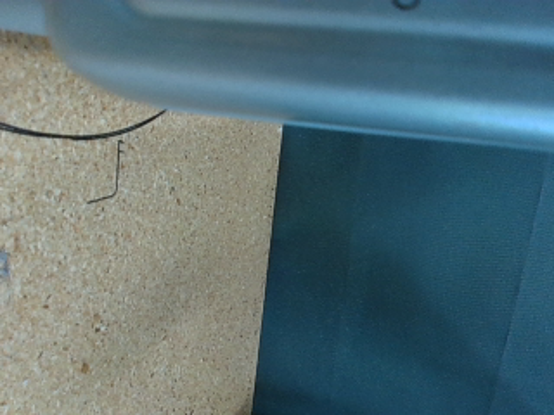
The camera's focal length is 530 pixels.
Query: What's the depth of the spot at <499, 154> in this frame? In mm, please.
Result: 383 mm
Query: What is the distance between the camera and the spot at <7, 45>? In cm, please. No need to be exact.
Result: 15 cm
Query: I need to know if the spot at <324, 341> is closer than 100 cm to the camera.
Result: yes
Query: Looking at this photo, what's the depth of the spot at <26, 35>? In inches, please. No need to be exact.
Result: 6 in
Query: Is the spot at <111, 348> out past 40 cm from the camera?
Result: no
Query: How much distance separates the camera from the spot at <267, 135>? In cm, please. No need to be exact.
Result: 39 cm
